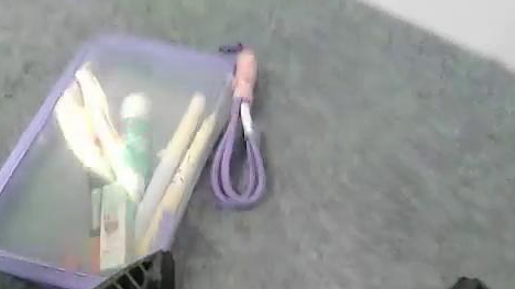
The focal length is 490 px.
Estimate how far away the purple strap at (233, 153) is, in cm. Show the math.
Actual span ≈ 3.3 cm
Opposite edges: (215, 153), (260, 153)
Span in pixels = 260 − 215 = 45 px
Distance = focal length × actual span / span in pixels = 490 × 3.3 / 45 = 35.9 cm
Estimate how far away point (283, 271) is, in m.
0.313
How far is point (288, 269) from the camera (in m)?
0.315
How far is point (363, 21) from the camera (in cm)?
47.1
